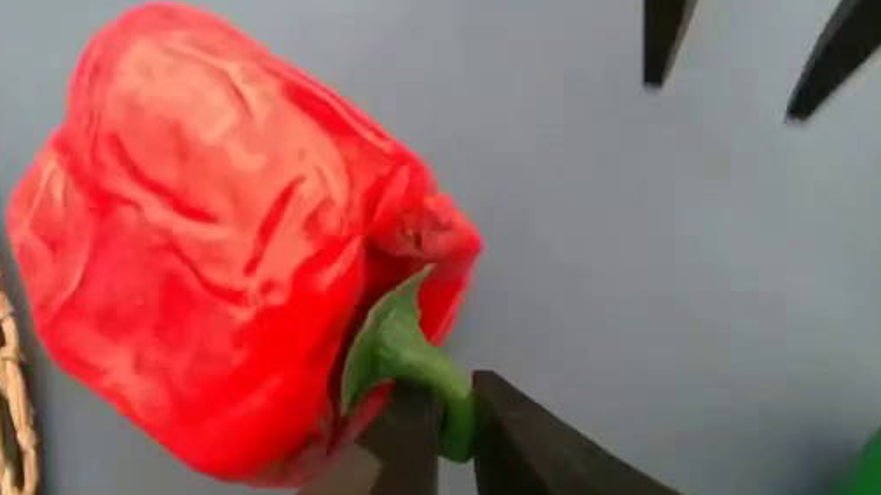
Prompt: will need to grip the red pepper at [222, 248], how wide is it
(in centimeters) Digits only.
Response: 8.7

